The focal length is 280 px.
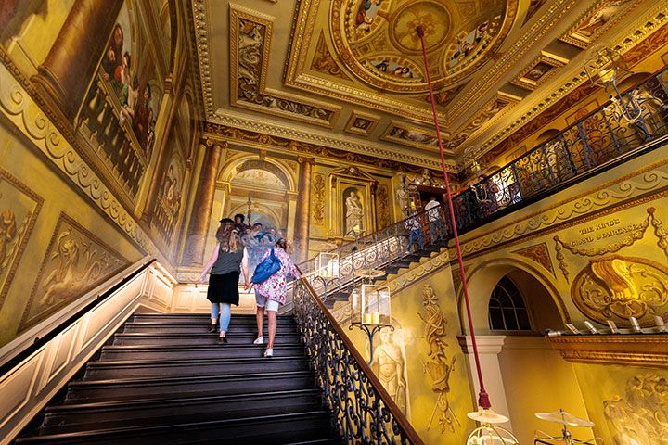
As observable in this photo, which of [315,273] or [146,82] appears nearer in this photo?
[146,82]

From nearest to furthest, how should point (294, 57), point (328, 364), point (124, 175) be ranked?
point (328, 364)
point (124, 175)
point (294, 57)

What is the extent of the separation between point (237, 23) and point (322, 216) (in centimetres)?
538

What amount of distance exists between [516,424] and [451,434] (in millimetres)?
1446

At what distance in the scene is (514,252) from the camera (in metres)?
5.14

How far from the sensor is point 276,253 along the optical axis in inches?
146

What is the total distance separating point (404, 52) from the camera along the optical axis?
7.55m

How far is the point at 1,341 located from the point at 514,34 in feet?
33.6

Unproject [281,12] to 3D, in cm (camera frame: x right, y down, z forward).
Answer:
(-120, -480, 634)

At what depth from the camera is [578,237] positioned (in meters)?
4.14

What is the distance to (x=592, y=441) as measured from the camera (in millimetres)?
5500

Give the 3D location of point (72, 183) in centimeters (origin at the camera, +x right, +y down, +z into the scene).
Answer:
(-238, -36, 253)

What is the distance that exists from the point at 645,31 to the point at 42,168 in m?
10.9

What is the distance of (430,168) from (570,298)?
7613mm

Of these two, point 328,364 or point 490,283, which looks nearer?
point 328,364

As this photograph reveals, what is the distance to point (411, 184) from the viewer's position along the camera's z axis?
33.9ft

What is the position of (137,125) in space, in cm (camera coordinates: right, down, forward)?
(-269, -133, 381)

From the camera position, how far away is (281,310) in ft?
18.9

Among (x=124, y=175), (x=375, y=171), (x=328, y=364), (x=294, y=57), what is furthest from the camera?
(x=375, y=171)

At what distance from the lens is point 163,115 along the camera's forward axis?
15.9 ft

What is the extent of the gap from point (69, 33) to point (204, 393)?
326 cm

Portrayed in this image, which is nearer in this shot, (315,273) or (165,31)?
(165,31)

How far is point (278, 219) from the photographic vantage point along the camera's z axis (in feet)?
27.9
